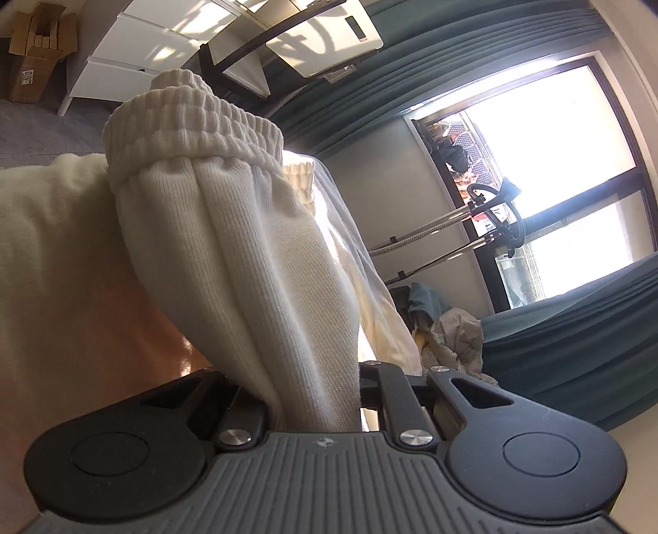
Q: Along the viewing direction, how far away is the spot at pixel 444,308? (in feet)
A: 4.7 feet.
Q: in the picture how much farther away the spot at pixel 465,182 is than the spot at pixel 448,37
(in feet)
A: 1.4 feet.
Q: So how far away from us is the spot at pixel 566,302 in this picture? (in feet)
A: 4.2 feet.
Q: Report the point-to-point distance between the spot at pixel 503,71 and the spot at pixel 465,182. (in feet)
A: 2.3 feet.
